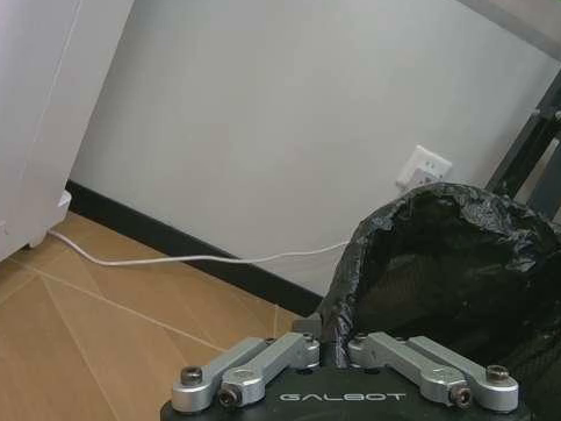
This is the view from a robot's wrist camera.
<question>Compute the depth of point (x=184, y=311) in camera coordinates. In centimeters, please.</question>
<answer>Approximately 80.5 centimetres</answer>
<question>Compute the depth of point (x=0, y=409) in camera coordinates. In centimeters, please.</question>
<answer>Approximately 49.0 centimetres</answer>
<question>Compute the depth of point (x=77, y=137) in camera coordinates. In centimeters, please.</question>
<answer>Approximately 68.3 centimetres</answer>
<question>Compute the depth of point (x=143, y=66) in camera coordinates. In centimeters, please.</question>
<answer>Approximately 85.9 centimetres</answer>
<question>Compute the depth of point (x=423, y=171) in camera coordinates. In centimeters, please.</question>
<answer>Approximately 87.6 centimetres</answer>
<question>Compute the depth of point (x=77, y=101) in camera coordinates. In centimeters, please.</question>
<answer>Approximately 62.3 centimetres</answer>
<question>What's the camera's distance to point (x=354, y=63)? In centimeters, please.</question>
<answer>Approximately 84.4 centimetres</answer>
